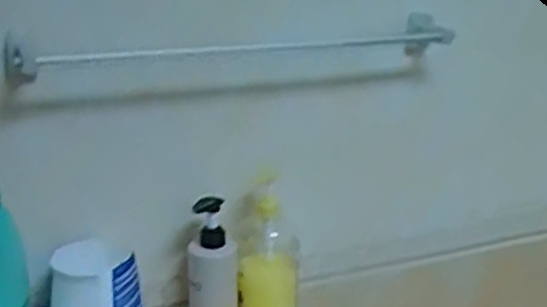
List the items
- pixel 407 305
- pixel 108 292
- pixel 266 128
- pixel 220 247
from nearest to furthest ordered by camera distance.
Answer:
pixel 108 292
pixel 220 247
pixel 266 128
pixel 407 305

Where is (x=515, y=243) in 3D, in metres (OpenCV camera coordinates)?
(0.441, 0.164, 1.340)

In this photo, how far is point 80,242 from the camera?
98.1cm

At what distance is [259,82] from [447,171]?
1.264ft

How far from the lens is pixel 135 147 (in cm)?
102.4

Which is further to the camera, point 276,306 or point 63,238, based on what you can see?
point 276,306

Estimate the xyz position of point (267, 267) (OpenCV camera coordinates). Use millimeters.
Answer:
(-9, 162, 1039)

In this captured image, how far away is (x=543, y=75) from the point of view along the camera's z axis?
4.321ft

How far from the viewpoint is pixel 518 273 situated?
4.470 feet

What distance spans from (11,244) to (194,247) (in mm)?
290

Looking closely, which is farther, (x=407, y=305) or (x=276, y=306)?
(x=407, y=305)

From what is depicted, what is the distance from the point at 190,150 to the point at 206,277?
19.3 centimetres

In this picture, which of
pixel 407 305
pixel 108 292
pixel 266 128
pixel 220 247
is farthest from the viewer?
pixel 407 305

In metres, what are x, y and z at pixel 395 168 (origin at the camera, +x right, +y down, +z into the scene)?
(0.202, 0.025, 1.218)

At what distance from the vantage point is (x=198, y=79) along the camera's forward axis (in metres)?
1.022

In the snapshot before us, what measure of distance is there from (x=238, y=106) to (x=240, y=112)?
0.010m

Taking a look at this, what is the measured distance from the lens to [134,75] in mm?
968

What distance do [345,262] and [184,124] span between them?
351 millimetres

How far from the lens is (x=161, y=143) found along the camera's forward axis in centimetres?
104.9

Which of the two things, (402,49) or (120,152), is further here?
(402,49)

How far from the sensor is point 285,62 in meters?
1.077

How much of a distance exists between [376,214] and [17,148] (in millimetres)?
600

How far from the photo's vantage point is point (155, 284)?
3.399 ft
